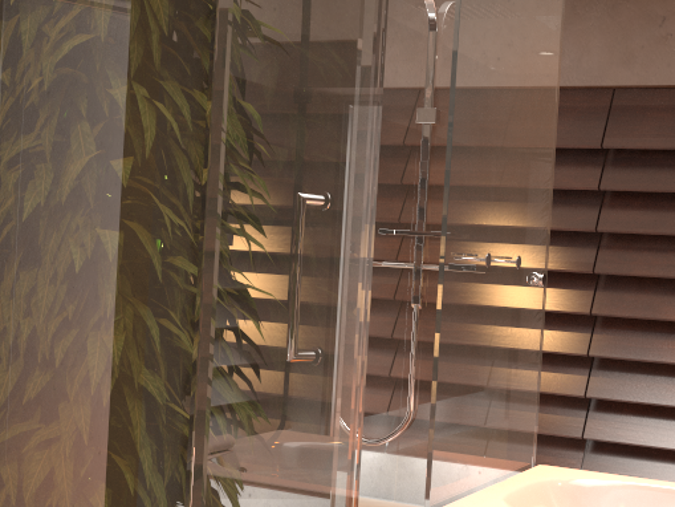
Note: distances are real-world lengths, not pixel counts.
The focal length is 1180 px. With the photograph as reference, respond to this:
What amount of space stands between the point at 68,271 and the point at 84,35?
0.25 metres

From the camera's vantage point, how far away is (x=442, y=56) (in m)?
4.03

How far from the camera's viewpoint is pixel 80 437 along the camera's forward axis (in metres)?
1.23

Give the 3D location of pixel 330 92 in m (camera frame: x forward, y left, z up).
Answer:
(1.35, 0.01, 0.18)

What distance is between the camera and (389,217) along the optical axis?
4.10 metres

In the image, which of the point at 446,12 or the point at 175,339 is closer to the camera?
the point at 175,339

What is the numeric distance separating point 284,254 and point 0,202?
1.02ft

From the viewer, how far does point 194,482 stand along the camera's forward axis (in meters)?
1.16

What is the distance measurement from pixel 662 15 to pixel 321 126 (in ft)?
14.1

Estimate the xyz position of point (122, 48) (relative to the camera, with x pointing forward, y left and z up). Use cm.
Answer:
(122, 22, 21)

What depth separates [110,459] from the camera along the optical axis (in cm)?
121

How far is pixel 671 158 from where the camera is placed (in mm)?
5234

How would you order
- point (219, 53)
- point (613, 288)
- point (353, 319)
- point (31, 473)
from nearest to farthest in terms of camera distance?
point (219, 53)
point (31, 473)
point (353, 319)
point (613, 288)

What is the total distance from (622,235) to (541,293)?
168 centimetres

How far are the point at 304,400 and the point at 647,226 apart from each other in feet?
13.6

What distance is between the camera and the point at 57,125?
4.12ft

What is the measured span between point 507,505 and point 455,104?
1.12 m

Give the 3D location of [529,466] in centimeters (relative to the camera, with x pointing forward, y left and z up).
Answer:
(379, -63, -69)

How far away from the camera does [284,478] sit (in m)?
1.30

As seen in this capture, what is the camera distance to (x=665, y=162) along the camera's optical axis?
5.24 metres

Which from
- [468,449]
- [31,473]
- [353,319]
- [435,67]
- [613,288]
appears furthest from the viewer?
[613,288]

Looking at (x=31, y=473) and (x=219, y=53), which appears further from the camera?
(x=31, y=473)

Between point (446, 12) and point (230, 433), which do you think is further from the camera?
point (446, 12)
